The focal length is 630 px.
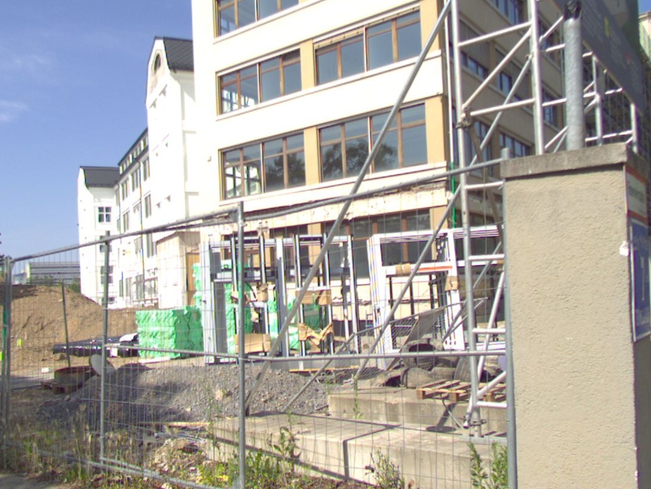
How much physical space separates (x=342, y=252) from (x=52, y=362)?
33.5 ft

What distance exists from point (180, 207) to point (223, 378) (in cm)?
3583

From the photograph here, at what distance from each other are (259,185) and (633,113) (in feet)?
96.0

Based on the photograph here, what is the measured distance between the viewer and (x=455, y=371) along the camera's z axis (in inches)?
287

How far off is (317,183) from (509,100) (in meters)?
23.9

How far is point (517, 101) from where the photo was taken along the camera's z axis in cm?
441

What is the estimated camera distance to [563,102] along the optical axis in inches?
118

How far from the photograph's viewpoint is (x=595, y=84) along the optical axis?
304 cm

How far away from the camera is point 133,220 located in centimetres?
7410

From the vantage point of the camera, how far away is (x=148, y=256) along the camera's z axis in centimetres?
6705

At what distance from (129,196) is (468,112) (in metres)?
74.3

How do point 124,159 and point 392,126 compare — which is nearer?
point 392,126

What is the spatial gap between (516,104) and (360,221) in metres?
22.6

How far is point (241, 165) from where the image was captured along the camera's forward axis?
102ft

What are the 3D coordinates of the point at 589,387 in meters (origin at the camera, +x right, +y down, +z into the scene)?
(2.76, 1.48, 6.97)

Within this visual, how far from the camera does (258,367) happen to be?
34.5ft

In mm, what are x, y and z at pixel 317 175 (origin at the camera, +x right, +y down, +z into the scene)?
(-401, -2946, 28297)

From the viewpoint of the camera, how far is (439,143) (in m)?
25.2

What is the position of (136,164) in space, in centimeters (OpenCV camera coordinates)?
(-2117, -870, 6950)

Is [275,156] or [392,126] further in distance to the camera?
[275,156]

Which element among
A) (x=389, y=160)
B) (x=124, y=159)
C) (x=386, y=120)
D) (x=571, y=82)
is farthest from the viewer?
(x=124, y=159)

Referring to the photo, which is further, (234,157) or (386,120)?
(234,157)

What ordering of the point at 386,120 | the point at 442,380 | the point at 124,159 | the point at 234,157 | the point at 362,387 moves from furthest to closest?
the point at 124,159 → the point at 234,157 → the point at 362,387 → the point at 442,380 → the point at 386,120
